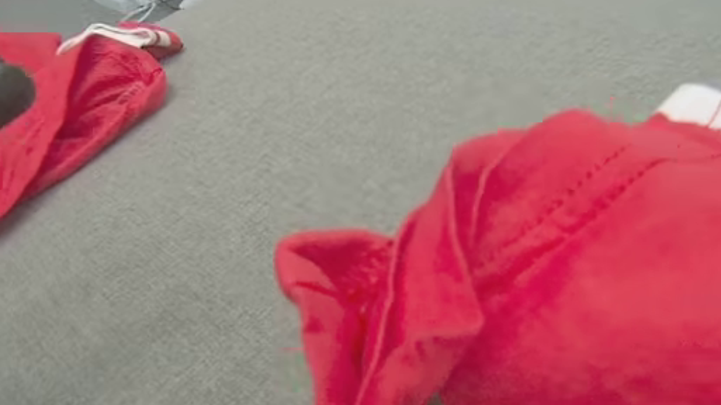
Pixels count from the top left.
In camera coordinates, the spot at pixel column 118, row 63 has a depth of thirty-eight centimetres.
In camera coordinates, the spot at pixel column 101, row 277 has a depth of twenty-seven centimetres.
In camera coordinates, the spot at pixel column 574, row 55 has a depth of thirty-two centimetres.
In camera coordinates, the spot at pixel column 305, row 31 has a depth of forty-one centimetres.
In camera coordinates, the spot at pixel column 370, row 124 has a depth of thirty centimetres.
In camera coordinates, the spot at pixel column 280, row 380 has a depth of twenty centimetres.
